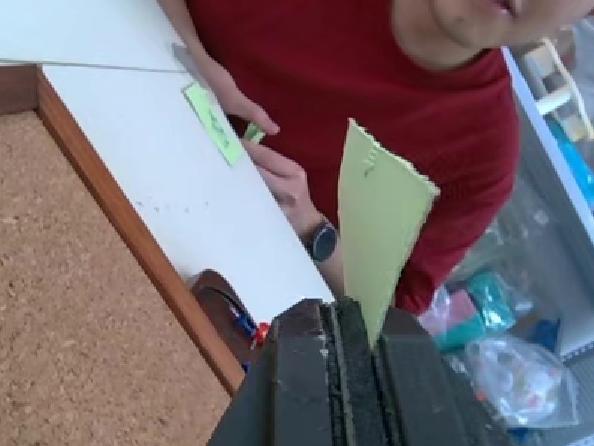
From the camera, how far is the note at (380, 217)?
Around 8.9 centimetres.
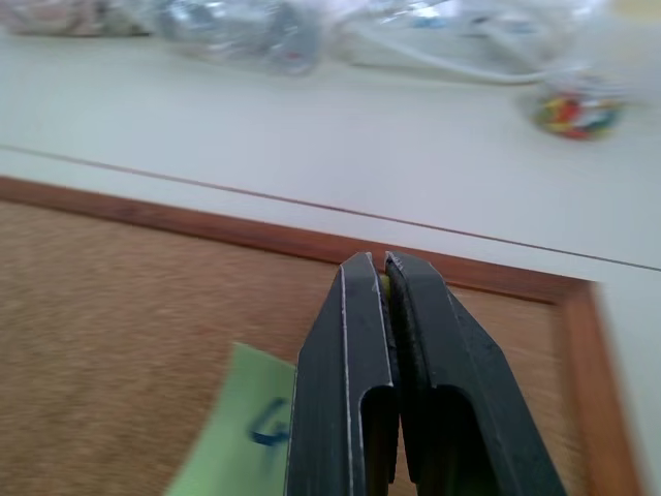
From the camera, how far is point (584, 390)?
Around 14.6 centimetres.
